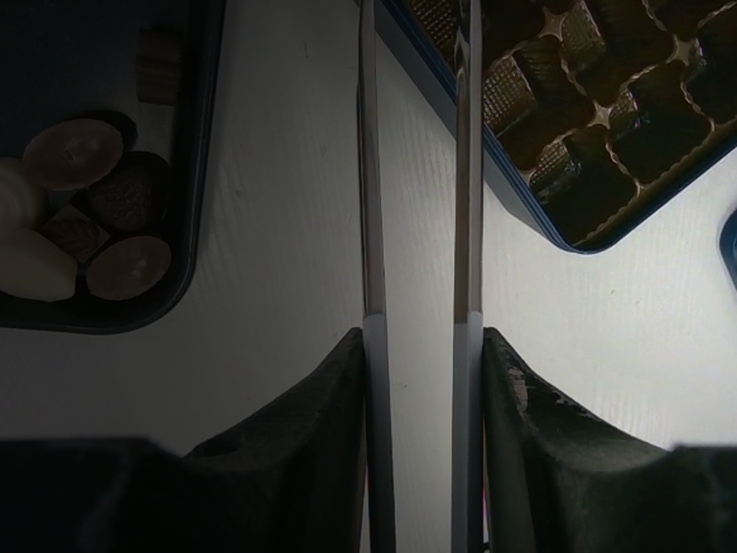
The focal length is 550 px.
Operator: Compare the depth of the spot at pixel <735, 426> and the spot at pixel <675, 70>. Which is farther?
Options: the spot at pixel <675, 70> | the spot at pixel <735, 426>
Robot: the spot at pixel <735, 426>
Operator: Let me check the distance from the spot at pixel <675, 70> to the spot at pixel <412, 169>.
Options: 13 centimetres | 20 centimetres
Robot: 13 centimetres
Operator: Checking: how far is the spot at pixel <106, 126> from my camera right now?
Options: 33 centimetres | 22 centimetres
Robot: 22 centimetres
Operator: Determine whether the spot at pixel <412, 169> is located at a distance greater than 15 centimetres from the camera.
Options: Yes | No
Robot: Yes
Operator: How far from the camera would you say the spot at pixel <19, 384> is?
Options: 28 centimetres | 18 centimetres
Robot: 28 centimetres
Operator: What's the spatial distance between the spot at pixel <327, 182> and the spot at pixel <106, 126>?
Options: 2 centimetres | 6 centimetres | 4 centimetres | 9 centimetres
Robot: 9 centimetres
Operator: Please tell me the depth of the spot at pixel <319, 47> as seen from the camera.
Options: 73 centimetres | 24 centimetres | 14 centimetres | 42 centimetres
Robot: 24 centimetres
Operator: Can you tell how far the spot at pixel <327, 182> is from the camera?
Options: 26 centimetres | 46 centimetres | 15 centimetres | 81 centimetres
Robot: 26 centimetres
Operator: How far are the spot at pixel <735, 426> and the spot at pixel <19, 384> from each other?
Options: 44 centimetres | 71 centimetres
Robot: 44 centimetres
